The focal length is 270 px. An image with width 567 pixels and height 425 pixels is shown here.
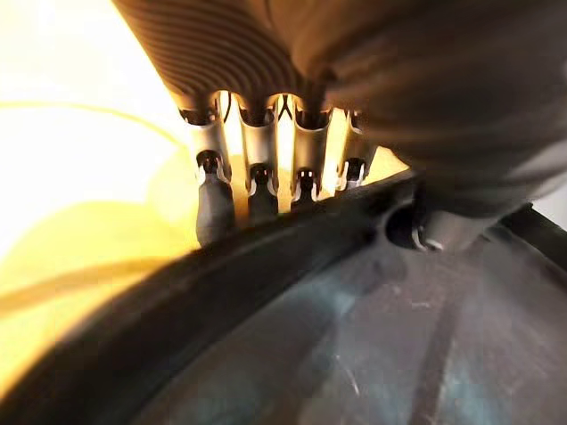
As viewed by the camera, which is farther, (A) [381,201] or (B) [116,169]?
(B) [116,169]

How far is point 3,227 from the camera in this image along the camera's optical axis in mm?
84

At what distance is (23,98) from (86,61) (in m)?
0.04

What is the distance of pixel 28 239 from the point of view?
0.08m

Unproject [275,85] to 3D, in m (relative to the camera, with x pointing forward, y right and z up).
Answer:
(0.063, -0.002, 0.029)

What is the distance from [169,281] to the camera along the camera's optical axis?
0.167 ft

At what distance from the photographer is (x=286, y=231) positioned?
0.212 ft

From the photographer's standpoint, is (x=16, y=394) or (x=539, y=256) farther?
(x=539, y=256)

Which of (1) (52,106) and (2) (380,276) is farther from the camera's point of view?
(1) (52,106)

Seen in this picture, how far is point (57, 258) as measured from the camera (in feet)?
0.27

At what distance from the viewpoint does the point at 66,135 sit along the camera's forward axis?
120 mm

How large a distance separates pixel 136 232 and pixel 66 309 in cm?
3.1

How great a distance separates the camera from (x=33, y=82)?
5.36 inches

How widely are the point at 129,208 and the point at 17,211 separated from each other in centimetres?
3.1

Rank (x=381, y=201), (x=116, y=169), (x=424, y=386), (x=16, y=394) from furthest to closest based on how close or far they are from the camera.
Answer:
(x=116, y=169)
(x=381, y=201)
(x=424, y=386)
(x=16, y=394)

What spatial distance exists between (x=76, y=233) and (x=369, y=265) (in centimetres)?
9.6

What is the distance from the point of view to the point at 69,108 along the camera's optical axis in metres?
0.13

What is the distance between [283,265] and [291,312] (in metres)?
0.01

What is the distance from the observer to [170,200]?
0.11 m

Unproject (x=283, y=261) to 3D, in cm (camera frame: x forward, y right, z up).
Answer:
(6.6, 0.0, -1.2)

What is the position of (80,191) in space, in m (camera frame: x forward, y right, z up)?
(0.098, -0.072, 0.007)

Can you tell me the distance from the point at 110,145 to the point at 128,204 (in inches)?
1.68

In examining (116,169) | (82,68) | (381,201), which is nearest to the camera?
(381,201)
